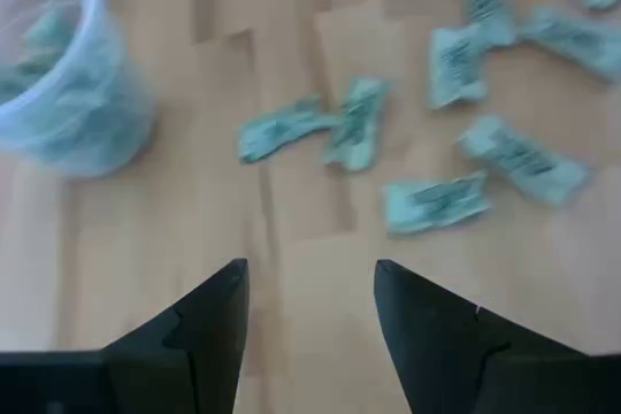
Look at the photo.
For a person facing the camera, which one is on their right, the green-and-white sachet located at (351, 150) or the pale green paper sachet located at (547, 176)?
the green-and-white sachet
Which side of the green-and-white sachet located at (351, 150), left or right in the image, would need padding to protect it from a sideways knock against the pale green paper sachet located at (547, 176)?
right
